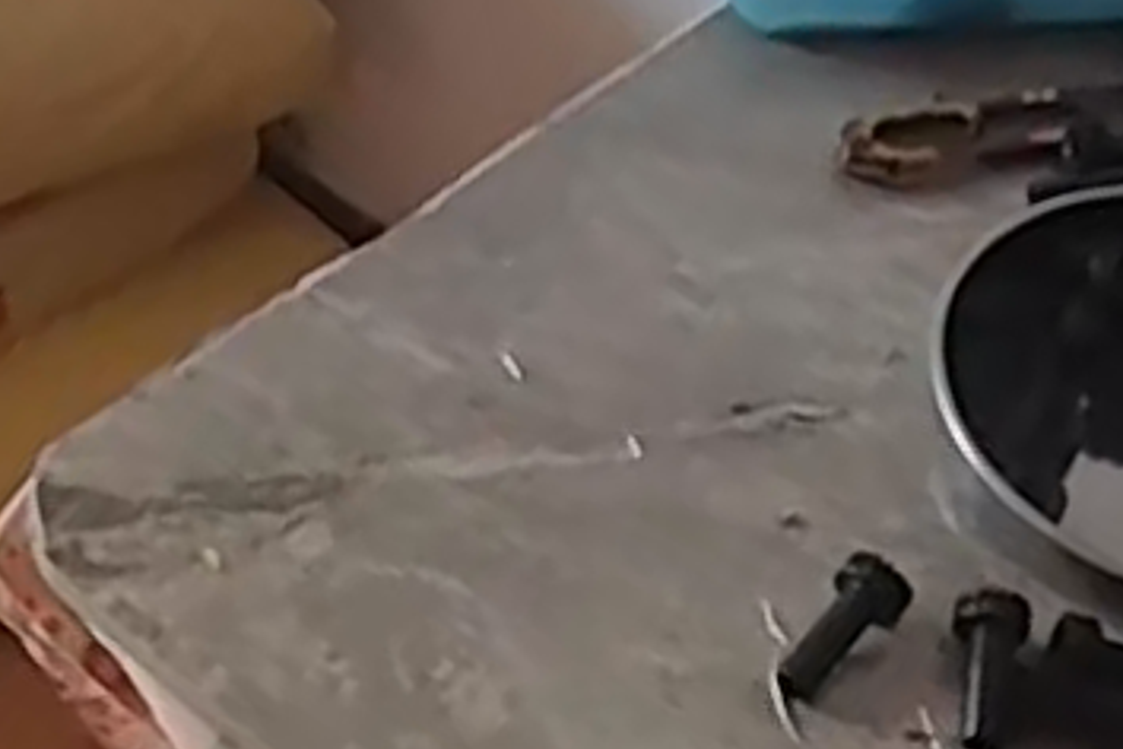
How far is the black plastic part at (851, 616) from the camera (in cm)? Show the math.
Opposite edges: (883, 558), (788, 701)
Actual size ≈ 4.0 cm
Size in pixels = sqrt((883 - 788)^2 + (701 - 558)^2) = 172 px
Focal length ≈ 1880 px
Depth = focal length * actual size / size in pixels = 1880 * 4.0 / 172 = 43.7 cm
